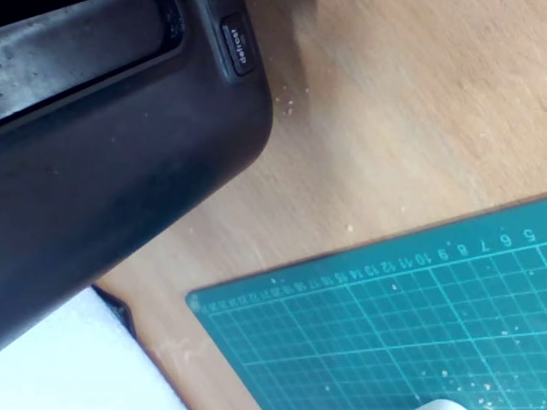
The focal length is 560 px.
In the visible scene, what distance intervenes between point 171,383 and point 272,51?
45.8 centimetres

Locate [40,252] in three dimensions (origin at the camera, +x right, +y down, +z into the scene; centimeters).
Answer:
(-8.8, 1.8, 23.0)

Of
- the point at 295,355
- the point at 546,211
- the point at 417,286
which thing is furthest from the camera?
the point at 295,355

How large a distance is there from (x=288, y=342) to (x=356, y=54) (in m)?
0.279

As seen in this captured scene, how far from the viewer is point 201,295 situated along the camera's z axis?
54.6cm

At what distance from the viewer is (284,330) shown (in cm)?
49.7

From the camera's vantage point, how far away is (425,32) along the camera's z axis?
289mm

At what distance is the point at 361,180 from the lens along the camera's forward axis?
36.5cm

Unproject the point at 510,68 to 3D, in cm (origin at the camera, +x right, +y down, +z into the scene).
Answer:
(11.8, -6.8, 27.2)

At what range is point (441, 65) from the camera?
29.3 centimetres

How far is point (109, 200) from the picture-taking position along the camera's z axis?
9.81 inches

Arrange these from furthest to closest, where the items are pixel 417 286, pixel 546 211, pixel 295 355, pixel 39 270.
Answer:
pixel 295 355 → pixel 417 286 → pixel 546 211 → pixel 39 270

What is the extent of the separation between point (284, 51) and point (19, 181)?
18.6 cm

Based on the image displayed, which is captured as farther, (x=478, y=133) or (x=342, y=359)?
(x=342, y=359)

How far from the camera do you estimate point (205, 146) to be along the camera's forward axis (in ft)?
0.951

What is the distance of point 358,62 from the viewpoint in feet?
1.058

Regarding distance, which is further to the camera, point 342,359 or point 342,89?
point 342,359

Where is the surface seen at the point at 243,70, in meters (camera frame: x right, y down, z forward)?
(-0.016, -0.071, 0.299)

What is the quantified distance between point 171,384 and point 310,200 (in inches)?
14.74

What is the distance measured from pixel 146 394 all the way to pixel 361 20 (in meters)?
0.500

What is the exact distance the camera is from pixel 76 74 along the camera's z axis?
23.5cm

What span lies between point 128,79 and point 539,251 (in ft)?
0.775
